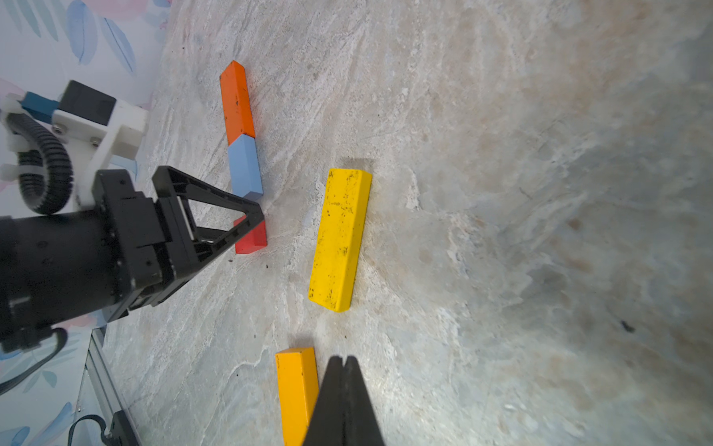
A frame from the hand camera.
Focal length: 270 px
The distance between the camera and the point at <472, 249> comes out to 15.2cm.
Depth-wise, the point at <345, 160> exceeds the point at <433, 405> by 5.0cm.
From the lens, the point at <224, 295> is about 27.5cm away.
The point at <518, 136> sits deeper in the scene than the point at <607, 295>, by 2.3cm.
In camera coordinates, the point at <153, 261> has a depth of 14.1cm.
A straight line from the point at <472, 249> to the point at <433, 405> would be 8.5cm long.
